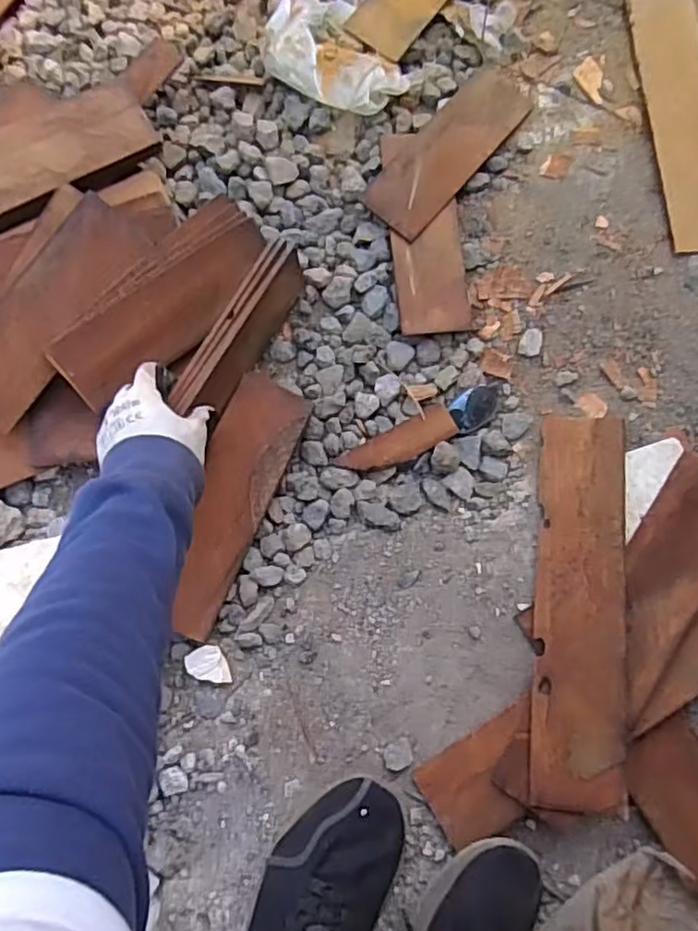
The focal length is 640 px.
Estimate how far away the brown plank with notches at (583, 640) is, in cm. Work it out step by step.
Edges: (578, 417), (578, 813)
Physical span ≈ 36.2 cm
Span in the image = 813 - 417 = 396 px
Distance = focal length × physical span / span in the image = 640 × 36.2 / 396 = 58.5 cm
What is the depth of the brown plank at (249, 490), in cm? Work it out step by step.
Edges: (285, 387), (173, 630)
Physical span ≈ 25.6 cm
Span in the image = √((285 - 173)² + (630 - 387)²) = 268 px
Distance = focal length × physical span / span in the image = 640 × 25.6 / 268 = 61.1 cm
